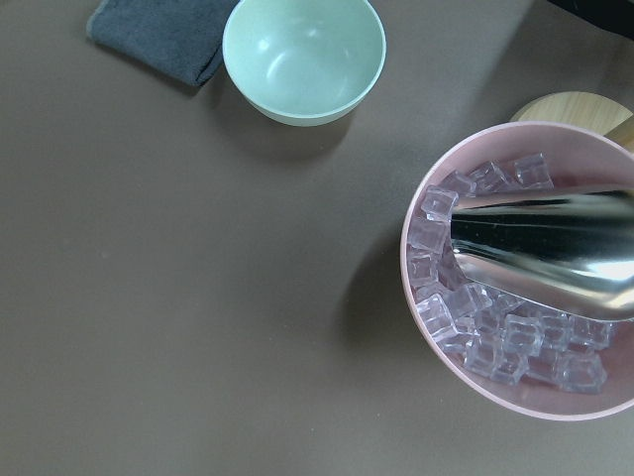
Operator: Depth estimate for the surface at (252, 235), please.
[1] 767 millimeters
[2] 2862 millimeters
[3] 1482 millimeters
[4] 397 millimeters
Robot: [4]
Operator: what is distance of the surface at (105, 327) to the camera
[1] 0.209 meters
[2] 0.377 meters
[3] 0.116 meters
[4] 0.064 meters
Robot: [2]
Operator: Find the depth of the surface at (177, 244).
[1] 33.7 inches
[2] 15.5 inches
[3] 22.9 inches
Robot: [2]
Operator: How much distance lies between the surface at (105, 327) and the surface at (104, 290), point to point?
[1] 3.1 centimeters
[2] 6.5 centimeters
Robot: [1]
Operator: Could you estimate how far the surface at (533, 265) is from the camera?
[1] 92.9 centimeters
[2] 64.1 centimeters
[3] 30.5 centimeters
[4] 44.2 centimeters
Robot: [3]
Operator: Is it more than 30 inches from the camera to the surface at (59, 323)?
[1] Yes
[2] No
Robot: [2]
